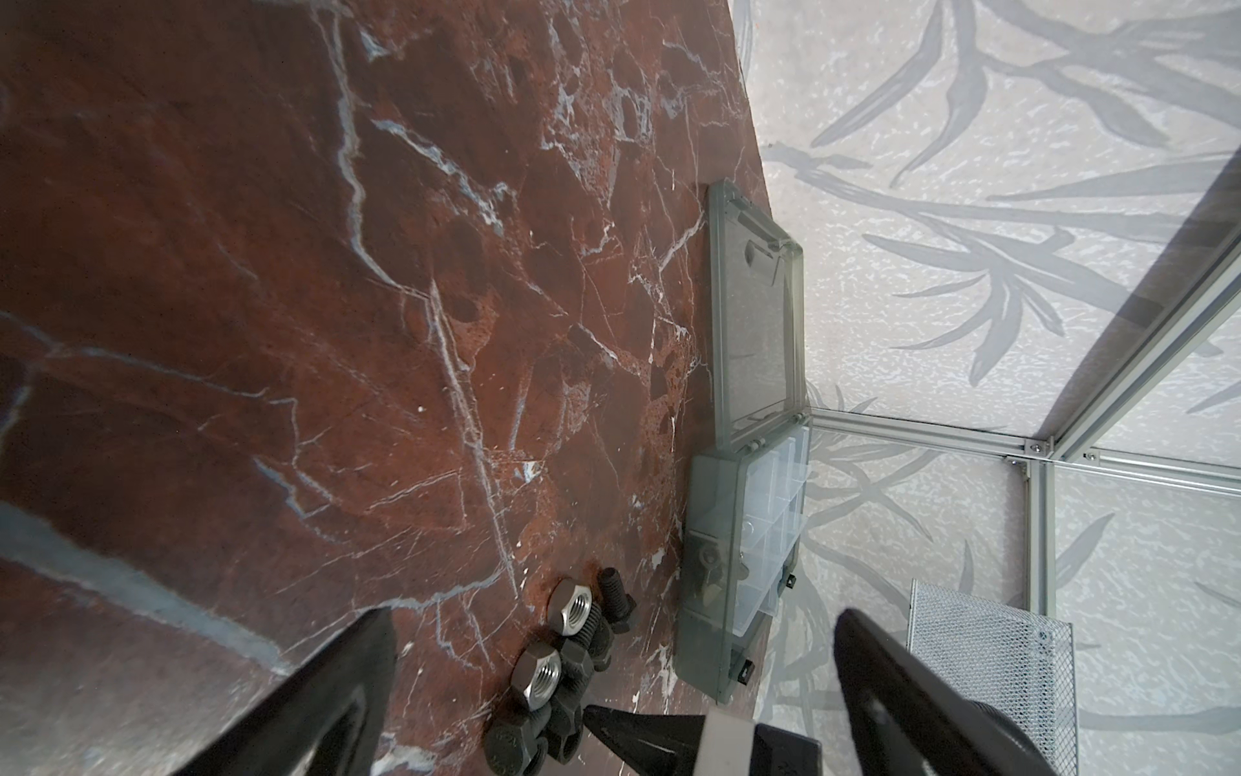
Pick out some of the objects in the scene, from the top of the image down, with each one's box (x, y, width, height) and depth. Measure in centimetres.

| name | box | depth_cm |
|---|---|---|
| black bolt | [597, 567, 39, 67] | 26.5 |
| silver hex nut | [548, 578, 45, 58] | 22.6 |
| metal mesh basket | [908, 581, 169, 195] | 60.9 |
| black bolt | [588, 623, 26, 49] | 24.5 |
| black bolt | [560, 640, 34, 47] | 22.3 |
| silver hex nut | [511, 641, 51, 70] | 20.9 |
| black bolt | [483, 706, 69, 70] | 19.4 |

